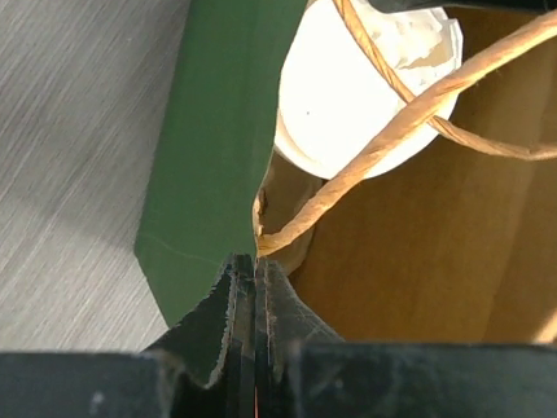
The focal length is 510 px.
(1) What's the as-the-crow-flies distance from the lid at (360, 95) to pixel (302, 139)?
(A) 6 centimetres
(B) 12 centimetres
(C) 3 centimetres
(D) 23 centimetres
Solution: C
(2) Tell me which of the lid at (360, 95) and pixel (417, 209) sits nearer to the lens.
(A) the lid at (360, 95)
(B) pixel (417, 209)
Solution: A
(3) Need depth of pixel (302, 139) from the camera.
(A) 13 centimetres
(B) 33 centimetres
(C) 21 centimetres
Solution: C
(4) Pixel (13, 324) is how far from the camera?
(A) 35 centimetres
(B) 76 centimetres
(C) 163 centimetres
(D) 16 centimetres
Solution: A
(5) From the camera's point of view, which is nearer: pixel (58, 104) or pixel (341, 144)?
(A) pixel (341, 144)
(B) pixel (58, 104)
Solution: A
